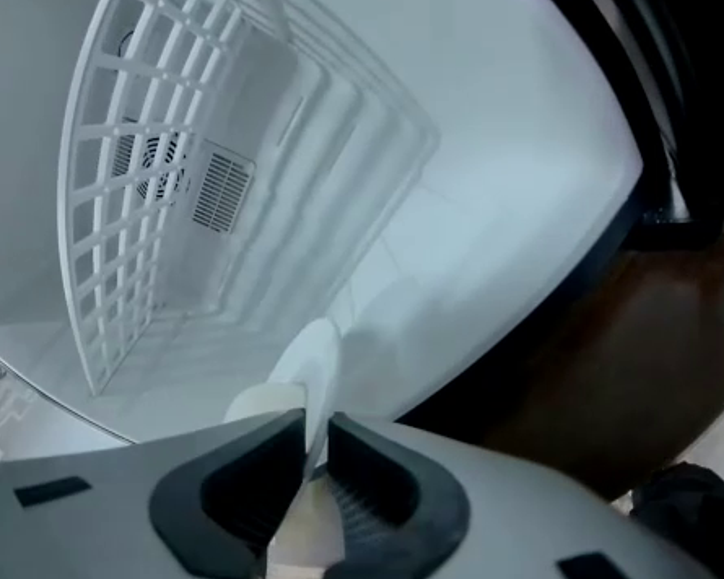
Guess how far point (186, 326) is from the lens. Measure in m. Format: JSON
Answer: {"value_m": 0.288}
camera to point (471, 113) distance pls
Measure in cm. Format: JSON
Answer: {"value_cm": 14.5}
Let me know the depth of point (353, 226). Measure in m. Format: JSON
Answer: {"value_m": 0.291}
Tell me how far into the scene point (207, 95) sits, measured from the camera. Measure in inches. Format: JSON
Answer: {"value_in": 5.9}
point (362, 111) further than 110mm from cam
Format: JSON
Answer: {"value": true}
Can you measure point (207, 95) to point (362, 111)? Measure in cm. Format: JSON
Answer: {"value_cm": 14.8}
